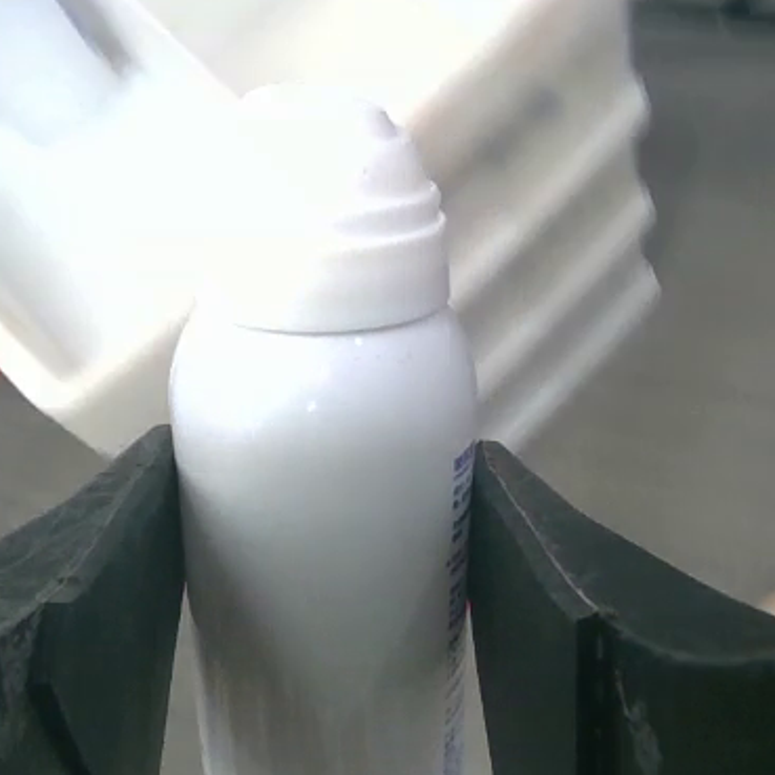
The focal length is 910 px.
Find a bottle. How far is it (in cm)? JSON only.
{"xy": [320, 374], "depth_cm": 11.3}
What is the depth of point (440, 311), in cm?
12.2
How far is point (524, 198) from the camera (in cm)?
33.1
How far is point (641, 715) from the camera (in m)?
0.058
